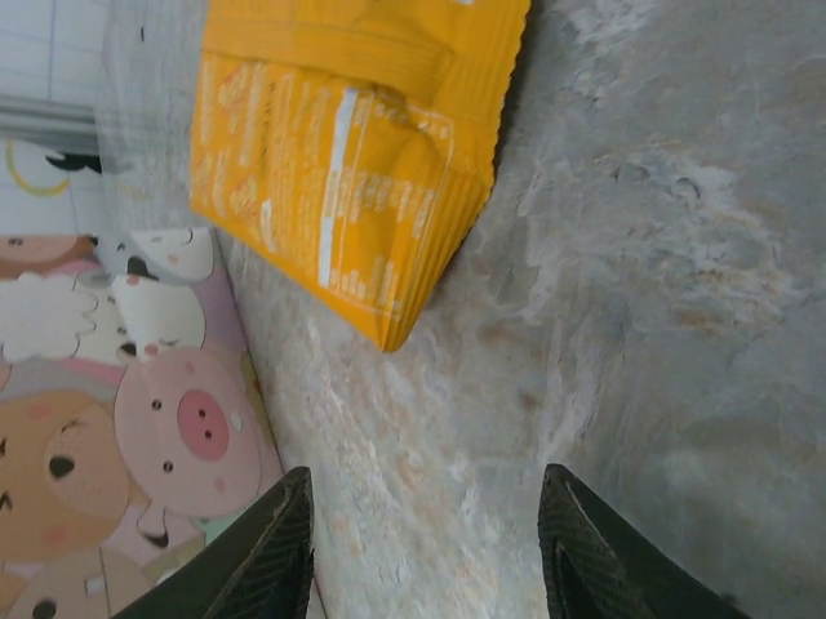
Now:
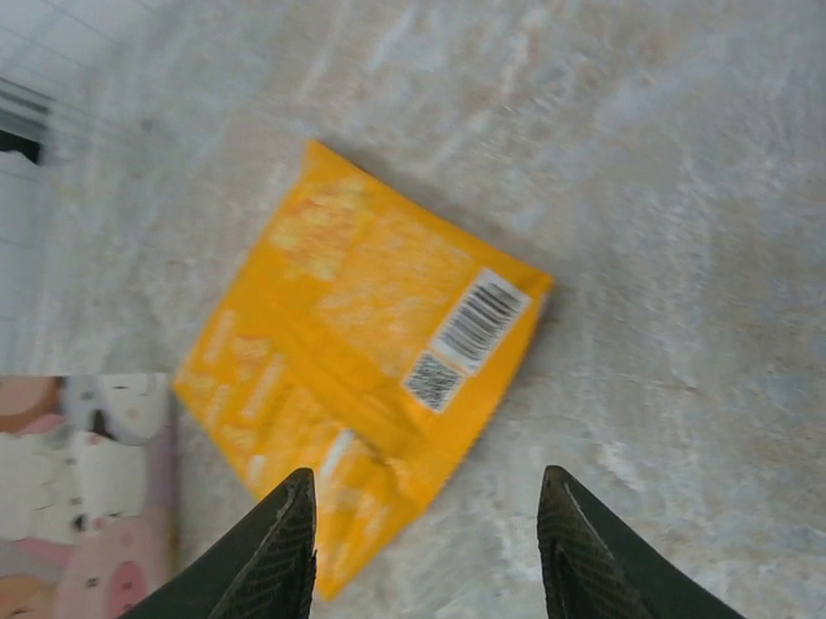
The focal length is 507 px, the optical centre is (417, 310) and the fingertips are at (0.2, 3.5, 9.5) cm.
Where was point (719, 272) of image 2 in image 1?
out of view
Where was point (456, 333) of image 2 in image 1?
out of view
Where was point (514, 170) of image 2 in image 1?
out of view
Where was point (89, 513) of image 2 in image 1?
[140, 341]
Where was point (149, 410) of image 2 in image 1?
[194, 256]
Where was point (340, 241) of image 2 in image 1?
out of view
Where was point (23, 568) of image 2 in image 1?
[71, 384]
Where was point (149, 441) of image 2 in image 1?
[199, 283]
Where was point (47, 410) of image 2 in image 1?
[76, 258]
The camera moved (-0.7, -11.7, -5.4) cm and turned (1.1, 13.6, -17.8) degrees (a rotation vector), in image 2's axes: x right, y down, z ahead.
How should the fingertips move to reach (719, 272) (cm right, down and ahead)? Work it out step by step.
In image 1: out of view, so can't triangulate
Depth by eye ≈ 12.8 cm
Right of the camera = (x - centre x) * depth / focal length = (719 - 417) * 12.8 / 507 = 7.6 cm
Down from the camera = (y - centre y) * depth / focal length = (272 - 310) * 12.8 / 507 = -1.0 cm
From the fingertips = (right, down, depth) - fingertips = (7.6, -1.0, 12.8) - (0.2, 3.5, 9.5) = (7.4, -4.5, 3.3) cm
Would the fingertips close on that exact spot? no
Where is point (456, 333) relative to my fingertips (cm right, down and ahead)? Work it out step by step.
In image 1: out of view, so can't triangulate
Depth by eye ≈ 15.9 cm
Right of the camera = (x - centre x) * depth / focal length = (456 - 417) * 15.9 / 507 = 1.2 cm
Down from the camera = (y - centre y) * depth / focal length = (333 - 310) * 15.9 / 507 = 0.7 cm
From the fingertips = (right, down, depth) - fingertips = (1.2, 0.7, 15.9) - (0.2, 3.5, 9.5) = (1.0, -2.8, 6.4) cm
Would the fingertips close on that exact spot? no
